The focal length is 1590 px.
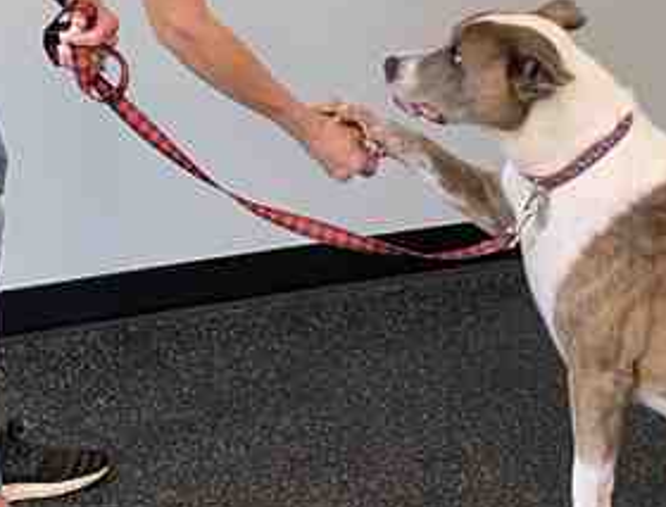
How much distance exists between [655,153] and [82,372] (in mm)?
1326

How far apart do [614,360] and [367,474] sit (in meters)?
0.59

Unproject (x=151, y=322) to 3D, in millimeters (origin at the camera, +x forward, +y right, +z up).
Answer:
(3370, -385, -145)

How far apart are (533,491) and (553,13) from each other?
0.78m

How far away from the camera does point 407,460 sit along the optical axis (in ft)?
9.12

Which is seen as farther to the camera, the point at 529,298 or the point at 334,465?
the point at 529,298

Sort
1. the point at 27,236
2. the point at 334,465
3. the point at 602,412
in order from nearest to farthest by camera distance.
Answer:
the point at 602,412 → the point at 334,465 → the point at 27,236

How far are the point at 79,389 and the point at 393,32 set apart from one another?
1015mm

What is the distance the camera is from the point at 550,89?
90.5 inches

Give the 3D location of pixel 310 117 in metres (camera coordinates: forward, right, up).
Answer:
(2.22, -0.03, 0.19)

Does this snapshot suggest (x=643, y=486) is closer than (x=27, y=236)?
Yes

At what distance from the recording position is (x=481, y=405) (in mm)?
2984

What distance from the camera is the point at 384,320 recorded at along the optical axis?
3369mm

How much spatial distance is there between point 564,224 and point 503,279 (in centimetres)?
125

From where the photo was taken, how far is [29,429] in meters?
2.95

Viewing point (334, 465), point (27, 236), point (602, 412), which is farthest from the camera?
point (27, 236)

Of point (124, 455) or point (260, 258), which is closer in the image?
point (124, 455)

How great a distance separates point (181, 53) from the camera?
6.79ft

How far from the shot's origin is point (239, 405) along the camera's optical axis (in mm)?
3006

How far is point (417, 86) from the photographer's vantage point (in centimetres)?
239

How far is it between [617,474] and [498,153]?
100cm

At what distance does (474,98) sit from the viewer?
2.34 m

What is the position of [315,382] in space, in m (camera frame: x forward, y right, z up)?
(3.10, -0.04, -0.25)
